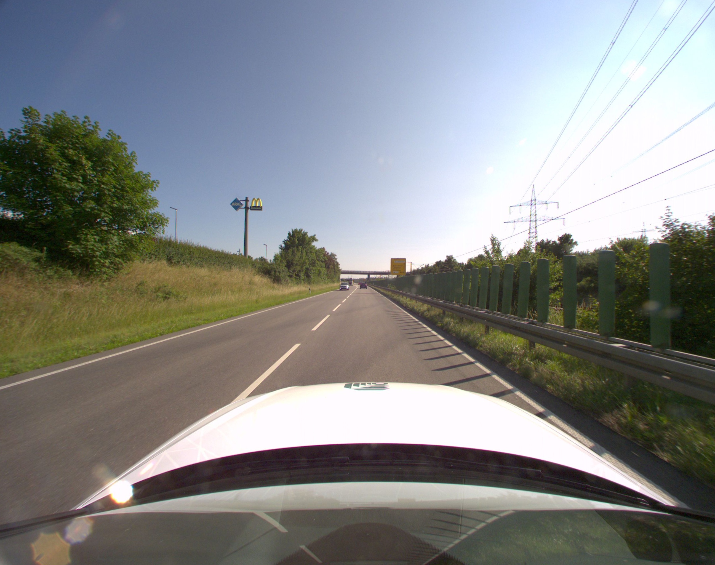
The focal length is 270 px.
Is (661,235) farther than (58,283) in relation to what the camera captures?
No

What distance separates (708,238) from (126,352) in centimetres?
1133

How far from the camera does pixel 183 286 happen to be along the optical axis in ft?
52.1

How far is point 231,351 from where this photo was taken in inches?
236

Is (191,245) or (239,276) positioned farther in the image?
(239,276)

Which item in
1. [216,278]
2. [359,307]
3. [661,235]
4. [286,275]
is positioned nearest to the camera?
[661,235]

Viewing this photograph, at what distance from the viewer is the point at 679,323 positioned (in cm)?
429

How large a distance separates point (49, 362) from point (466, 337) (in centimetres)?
899

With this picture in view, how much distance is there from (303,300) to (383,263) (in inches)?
770

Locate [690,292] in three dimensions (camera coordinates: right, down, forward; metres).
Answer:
(5.46, 0.20, 4.46)

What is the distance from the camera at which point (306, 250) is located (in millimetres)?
48200

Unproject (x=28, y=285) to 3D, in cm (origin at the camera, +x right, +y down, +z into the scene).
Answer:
(-1093, 17, 876)

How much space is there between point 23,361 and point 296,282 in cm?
3570

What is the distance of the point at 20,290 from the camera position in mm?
8378

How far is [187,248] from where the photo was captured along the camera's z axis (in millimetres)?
21200

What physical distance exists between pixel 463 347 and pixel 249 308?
12018mm

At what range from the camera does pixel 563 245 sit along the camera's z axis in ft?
165

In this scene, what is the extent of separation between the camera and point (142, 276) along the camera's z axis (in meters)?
14.2

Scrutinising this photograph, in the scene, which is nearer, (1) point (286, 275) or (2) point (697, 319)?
(2) point (697, 319)

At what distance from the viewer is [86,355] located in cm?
584

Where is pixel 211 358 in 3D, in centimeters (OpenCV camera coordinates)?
(-306, 155, 542)

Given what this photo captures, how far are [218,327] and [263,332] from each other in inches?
78.7

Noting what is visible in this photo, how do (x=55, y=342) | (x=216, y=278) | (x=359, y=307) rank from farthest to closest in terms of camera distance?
(x=216, y=278), (x=359, y=307), (x=55, y=342)
